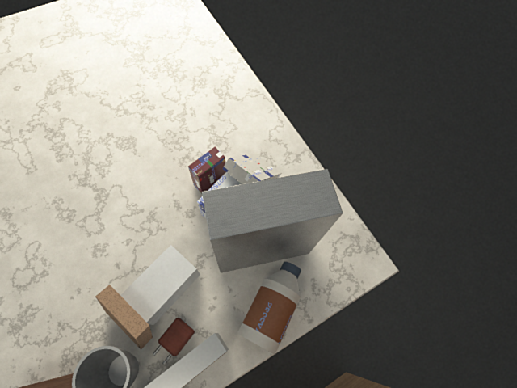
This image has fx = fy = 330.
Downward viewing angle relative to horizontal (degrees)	67
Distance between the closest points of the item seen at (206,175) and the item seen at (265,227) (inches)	3.2
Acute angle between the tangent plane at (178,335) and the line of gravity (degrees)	90
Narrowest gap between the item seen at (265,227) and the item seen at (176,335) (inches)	3.4
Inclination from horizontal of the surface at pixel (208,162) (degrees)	1
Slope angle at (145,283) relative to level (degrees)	0
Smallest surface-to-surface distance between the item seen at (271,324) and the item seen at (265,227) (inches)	0.3
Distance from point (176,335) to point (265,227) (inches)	9.4
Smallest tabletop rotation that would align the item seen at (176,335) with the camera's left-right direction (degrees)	53
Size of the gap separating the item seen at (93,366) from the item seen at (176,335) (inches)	0.8
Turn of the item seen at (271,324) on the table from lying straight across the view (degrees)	63
